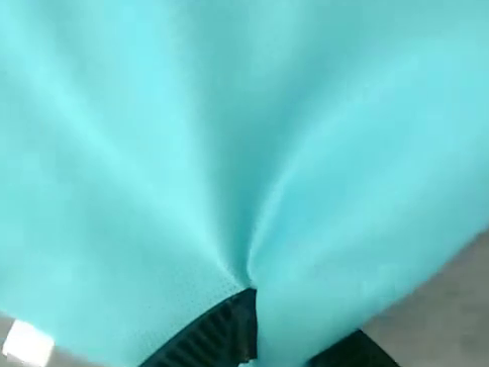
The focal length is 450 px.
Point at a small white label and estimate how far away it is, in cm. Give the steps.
Pixel: (28, 345)
Edge pixels: (7, 335), (50, 359)
Span in the image = √((50 − 7)² + (359 − 335)²) = 49 px
Real span ≈ 1.8 cm
Depth = focal length × real span ÷ span in the image = 450 × 1.8 ÷ 49 = 16.5 cm
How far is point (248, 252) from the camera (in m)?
0.135
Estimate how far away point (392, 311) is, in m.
0.138
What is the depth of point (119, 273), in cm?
14.9
